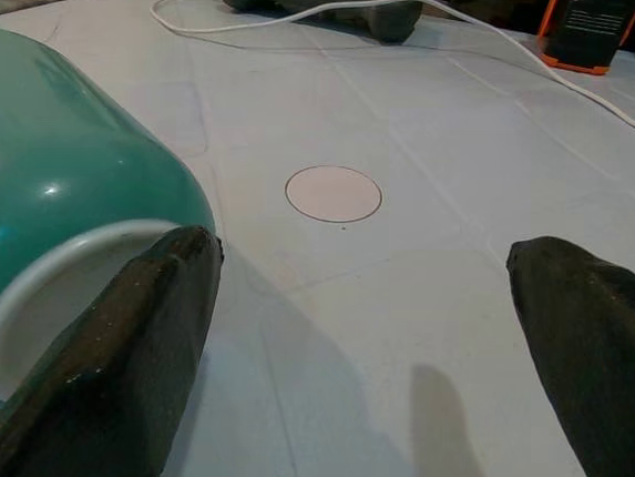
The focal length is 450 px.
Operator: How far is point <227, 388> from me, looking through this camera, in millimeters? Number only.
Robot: 138
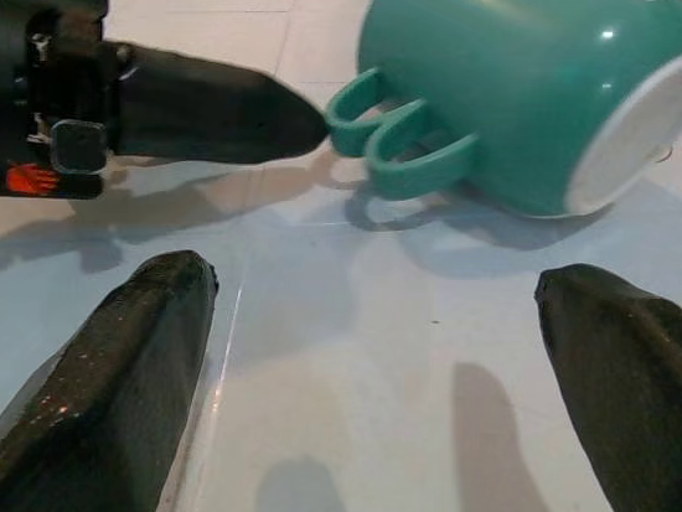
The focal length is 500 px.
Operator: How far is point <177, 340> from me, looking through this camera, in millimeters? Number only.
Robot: 76
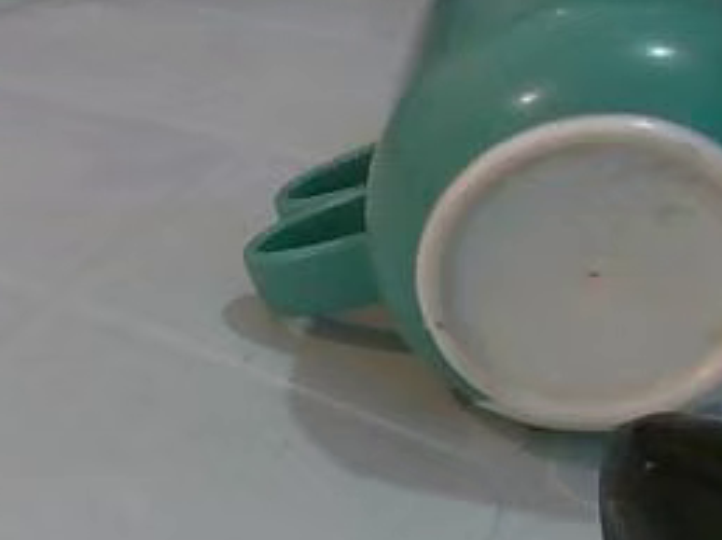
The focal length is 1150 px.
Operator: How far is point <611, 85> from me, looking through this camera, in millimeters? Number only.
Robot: 185
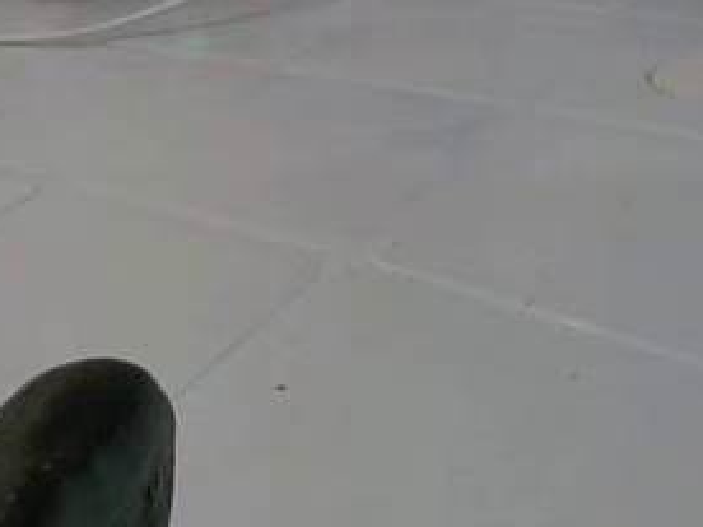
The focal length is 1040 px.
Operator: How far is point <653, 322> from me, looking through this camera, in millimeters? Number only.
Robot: 215
